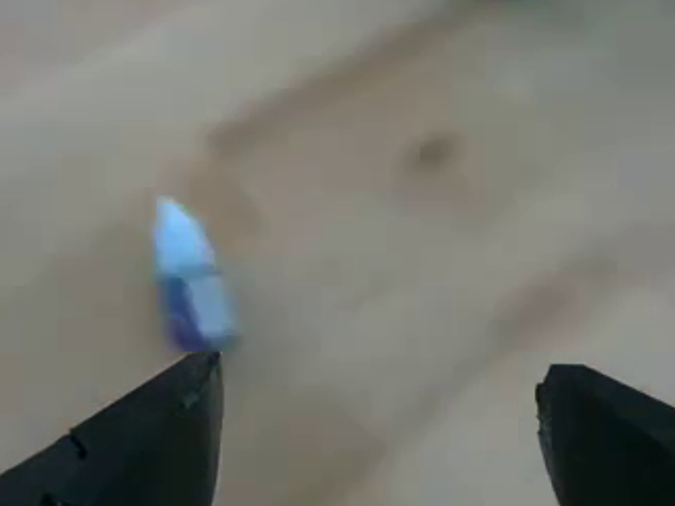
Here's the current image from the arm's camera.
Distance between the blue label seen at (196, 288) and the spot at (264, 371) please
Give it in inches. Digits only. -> 1.5
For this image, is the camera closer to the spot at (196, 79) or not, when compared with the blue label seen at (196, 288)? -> no
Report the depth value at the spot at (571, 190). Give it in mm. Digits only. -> 255
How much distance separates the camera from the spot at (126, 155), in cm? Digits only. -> 22.4
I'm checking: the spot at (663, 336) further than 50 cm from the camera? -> no
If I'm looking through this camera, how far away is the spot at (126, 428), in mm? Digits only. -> 75
